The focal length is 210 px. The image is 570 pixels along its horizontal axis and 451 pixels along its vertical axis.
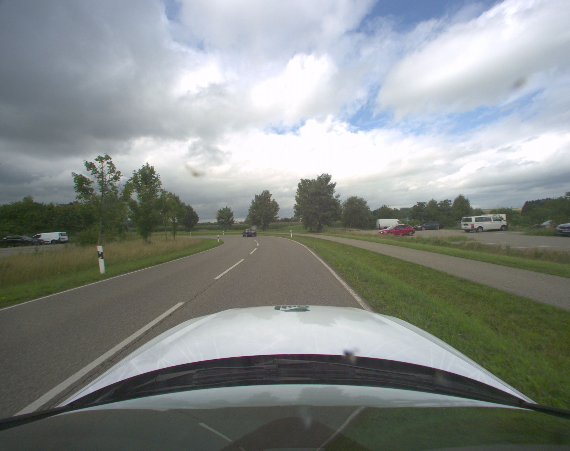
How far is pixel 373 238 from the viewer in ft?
69.6

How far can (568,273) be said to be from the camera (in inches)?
247

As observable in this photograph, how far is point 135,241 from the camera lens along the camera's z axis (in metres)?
24.3

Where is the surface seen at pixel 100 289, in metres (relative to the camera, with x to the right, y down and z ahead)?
(-4.96, 1.68, 5.61)

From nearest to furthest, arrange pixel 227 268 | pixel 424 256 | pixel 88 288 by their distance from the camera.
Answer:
pixel 88 288
pixel 227 268
pixel 424 256

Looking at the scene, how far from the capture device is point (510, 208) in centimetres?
4631

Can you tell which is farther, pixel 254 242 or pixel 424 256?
pixel 254 242

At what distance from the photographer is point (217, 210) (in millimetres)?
68928

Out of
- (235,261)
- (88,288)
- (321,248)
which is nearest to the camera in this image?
(88,288)

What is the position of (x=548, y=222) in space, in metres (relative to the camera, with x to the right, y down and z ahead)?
(23.61, -0.15, 19.37)

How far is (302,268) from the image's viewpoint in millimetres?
7512

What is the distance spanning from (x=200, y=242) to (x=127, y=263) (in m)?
15.9

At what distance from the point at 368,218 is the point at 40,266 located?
5780cm

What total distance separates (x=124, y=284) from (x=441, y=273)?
9824 millimetres

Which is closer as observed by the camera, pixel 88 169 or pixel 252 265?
pixel 252 265

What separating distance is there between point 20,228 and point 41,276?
146ft

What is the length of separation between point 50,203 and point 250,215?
39.4m

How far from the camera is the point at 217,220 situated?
69523 mm

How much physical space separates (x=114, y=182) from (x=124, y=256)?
6.71 m

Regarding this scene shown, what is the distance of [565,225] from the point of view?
16987mm

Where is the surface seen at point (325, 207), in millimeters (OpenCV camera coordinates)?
(6841, -3119, 40439)

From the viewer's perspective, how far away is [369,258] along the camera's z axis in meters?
11.1

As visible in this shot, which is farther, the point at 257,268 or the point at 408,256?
the point at 408,256
